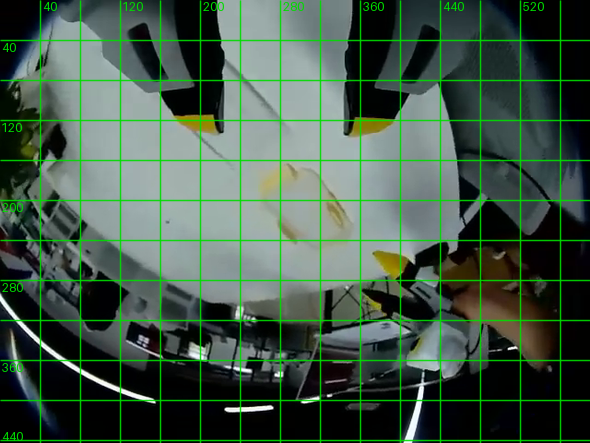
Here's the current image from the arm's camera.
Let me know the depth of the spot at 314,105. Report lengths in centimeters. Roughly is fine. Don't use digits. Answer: twenty centimetres
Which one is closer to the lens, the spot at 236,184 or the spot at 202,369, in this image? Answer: the spot at 236,184
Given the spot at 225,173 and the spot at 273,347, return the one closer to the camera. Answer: the spot at 225,173
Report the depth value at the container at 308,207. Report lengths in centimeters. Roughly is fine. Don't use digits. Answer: thirty-three centimetres
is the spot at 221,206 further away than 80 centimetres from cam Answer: no
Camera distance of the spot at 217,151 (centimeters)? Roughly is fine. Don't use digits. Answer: twenty-seven centimetres
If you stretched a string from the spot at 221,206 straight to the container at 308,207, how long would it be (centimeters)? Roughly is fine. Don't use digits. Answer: sixteen centimetres
